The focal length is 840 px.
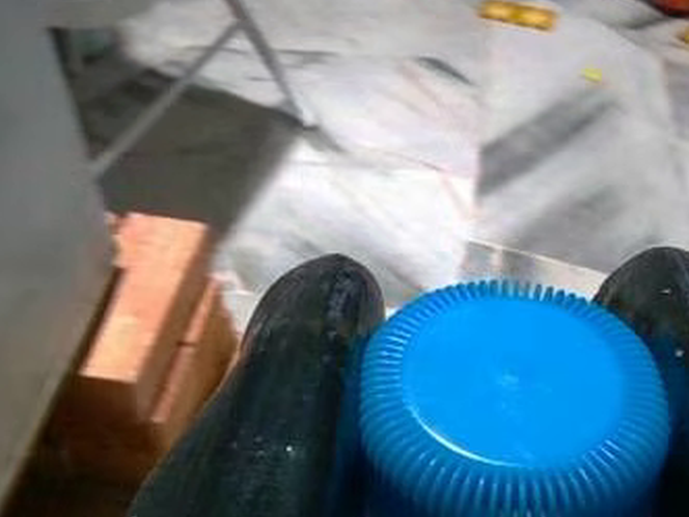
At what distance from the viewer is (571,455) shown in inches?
2.60

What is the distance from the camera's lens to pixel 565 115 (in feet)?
4.402

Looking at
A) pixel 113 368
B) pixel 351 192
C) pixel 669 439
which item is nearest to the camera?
pixel 669 439

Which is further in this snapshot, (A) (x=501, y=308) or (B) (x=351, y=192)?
(B) (x=351, y=192)

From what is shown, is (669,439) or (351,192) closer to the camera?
(669,439)

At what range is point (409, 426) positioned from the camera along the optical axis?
0.230 ft

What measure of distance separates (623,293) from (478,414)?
26 mm

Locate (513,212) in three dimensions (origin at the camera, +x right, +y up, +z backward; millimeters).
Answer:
(240, 66, -1170)

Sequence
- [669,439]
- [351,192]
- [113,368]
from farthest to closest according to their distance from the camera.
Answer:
[351,192] > [113,368] > [669,439]

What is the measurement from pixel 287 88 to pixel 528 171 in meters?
0.383

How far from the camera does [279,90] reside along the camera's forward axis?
1375 millimetres

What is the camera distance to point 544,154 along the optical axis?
4.154 ft

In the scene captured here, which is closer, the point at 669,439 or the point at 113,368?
the point at 669,439

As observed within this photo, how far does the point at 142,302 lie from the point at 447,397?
29.83 inches

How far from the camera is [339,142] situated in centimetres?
128.2

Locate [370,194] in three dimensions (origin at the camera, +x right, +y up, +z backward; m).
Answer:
(0.038, 0.093, -1.197)

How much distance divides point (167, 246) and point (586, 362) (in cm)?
80.5

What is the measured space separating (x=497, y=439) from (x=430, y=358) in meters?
0.011

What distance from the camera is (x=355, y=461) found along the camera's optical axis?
0.230 feet

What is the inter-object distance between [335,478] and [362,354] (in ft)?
0.056

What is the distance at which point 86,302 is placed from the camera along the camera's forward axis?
2.491ft

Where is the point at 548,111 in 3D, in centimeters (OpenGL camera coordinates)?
(33.7, 24.4, -134.6)

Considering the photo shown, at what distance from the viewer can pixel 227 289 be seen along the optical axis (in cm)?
106.8
